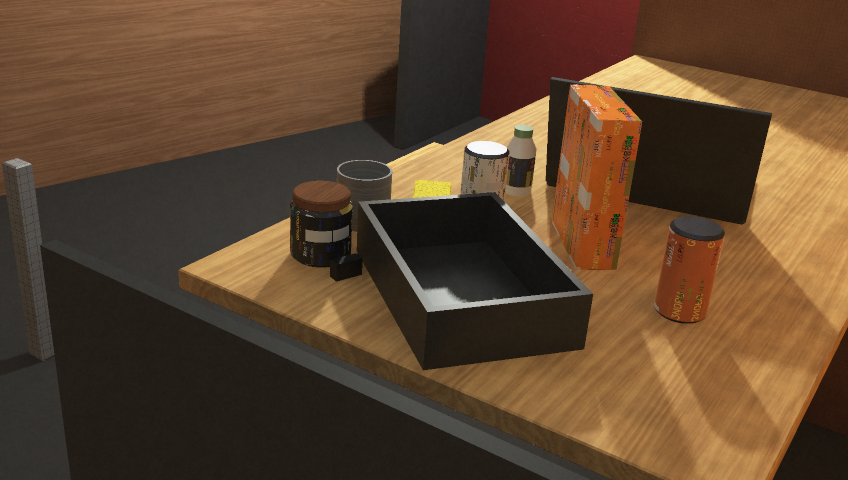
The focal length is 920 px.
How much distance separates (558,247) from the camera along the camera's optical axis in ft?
4.359

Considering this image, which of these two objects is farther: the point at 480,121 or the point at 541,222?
the point at 480,121

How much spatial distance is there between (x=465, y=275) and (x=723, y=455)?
1.398 ft

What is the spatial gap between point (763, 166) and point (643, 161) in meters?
0.382

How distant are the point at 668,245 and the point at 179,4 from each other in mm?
2975

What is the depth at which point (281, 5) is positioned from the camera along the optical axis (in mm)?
3969

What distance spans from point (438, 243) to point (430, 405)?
121.7 centimetres

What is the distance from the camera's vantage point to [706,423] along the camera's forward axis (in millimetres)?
967

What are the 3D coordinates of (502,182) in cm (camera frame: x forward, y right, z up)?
(133.1, 11.4, 8.3)

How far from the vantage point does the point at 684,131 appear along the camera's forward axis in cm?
137.4

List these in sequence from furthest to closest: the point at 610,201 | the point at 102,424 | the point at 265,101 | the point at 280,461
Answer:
the point at 265,101, the point at 610,201, the point at 102,424, the point at 280,461

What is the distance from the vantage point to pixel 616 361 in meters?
1.064

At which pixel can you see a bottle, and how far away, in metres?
(521,161), 1.466 metres

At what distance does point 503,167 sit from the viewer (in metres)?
1.320

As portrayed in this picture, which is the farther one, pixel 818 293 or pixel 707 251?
pixel 818 293

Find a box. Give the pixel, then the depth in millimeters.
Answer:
(595, 176), 1209 millimeters

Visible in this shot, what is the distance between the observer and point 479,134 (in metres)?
1.755

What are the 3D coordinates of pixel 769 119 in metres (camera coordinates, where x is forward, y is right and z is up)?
(1.309, 0.492, 0.171)

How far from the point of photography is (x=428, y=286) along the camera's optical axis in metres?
1.192
